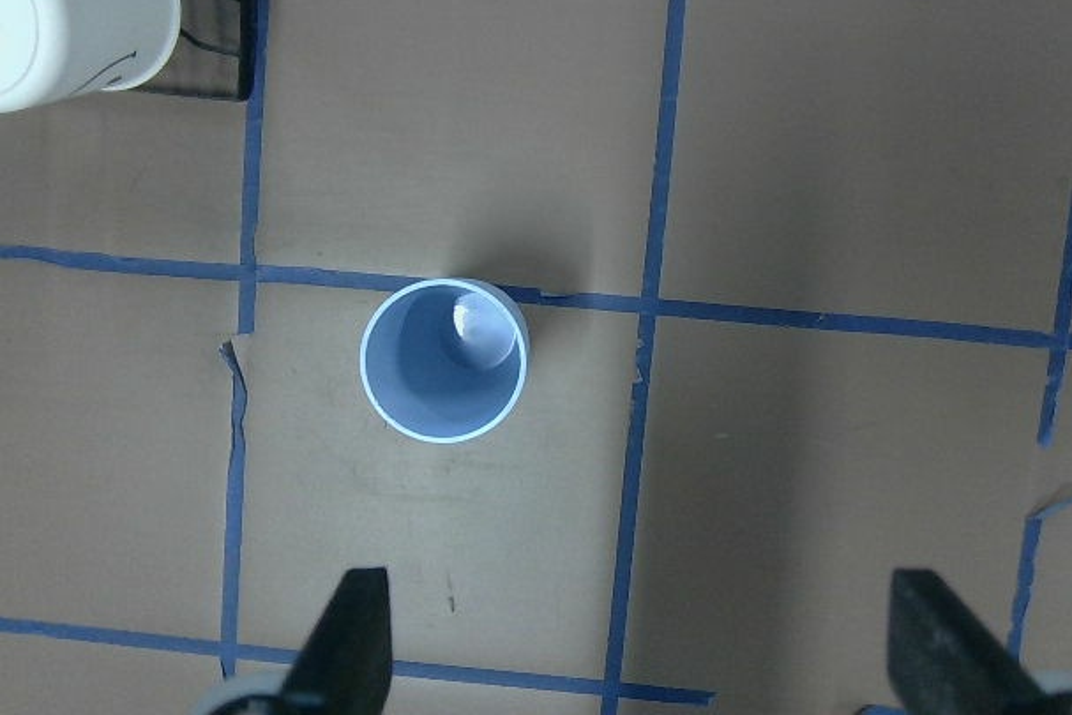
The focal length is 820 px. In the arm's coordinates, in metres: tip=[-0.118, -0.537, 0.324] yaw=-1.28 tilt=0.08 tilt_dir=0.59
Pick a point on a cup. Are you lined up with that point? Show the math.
Cup: at (445, 345)
Going straight down, the gripper lands at: (609, 370)
Error right in the image ≈ -0.096 m
Error up in the image ≈ 0.017 m
Image right, in the arm's axes = (cos(yaw), sin(yaw)) = (cos(-1.28), sin(-1.28)) = (0.287, -0.958)
Image up, in the arm's axes = (-sin(yaw), cos(yaw)) = (0.958, 0.287)
Move = error right × image right + error up × image up = -0.096 × (0.287, -0.958) + 0.017 × (0.958, 0.287) = (-0.011, 0.097) m
New position = tip + move = (-0.118, -0.537) + (-0.011, 0.097) = (-0.129, -0.440) m
Distance to move = √((-0.011)² + 0.097²) = 0.098 m
Lined up (within 0.02 m)? 0.098 ≥ 0.02, so no
